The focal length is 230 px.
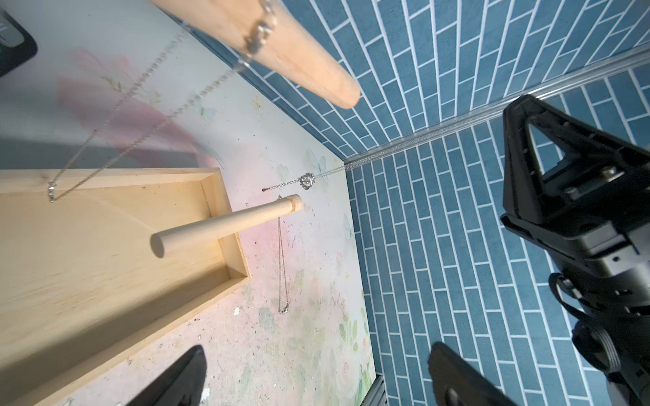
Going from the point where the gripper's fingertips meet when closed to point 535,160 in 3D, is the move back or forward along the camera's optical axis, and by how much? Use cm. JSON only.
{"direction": "forward", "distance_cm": 7.4}

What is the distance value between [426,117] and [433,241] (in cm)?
35.8

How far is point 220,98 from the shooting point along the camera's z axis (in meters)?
0.38

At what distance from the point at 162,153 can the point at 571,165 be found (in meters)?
0.40

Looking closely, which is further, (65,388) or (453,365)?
(65,388)

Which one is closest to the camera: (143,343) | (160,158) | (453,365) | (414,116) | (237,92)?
(453,365)

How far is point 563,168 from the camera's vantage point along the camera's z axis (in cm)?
17.1

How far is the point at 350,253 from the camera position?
0.75 metres

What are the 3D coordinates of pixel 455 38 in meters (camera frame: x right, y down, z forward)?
(0.268, -0.325, 0.443)

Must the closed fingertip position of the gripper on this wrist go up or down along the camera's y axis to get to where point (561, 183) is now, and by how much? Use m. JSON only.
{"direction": "up", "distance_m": 0.074}

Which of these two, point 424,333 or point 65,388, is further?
point 424,333

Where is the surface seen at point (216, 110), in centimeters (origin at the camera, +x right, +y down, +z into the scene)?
(-16.4, -16.2, 36.8)

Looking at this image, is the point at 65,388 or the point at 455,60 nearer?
the point at 65,388

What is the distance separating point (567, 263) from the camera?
0.565 feet

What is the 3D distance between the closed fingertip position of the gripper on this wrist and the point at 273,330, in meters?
0.33

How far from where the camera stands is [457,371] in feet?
0.24

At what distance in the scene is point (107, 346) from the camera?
0.20 meters

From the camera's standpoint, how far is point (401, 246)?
783mm

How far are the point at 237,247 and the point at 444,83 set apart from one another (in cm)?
59.1

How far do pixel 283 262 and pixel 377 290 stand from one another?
0.48 metres

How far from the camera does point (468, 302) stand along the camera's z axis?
67.3cm

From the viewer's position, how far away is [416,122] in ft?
2.31

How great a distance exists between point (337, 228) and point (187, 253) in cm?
46.1

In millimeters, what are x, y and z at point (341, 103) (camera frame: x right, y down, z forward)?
(15, -65, 139)

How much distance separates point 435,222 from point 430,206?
0.05 m

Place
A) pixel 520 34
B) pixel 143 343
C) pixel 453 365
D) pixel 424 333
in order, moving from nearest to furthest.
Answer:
pixel 453 365 → pixel 143 343 → pixel 520 34 → pixel 424 333

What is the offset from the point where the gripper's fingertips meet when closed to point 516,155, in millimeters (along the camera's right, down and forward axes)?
(153, -95, 80)
